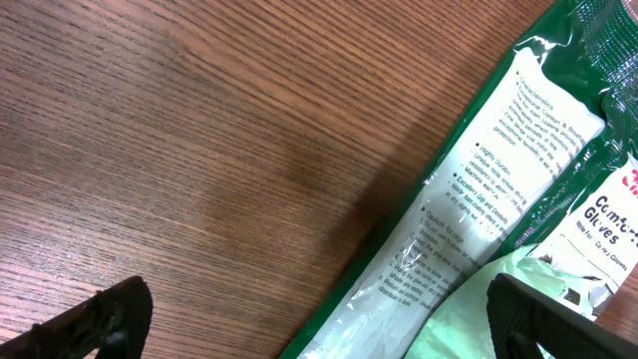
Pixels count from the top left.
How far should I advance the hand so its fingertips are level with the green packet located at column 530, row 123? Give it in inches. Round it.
3 inches

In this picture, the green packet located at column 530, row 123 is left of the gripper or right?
right

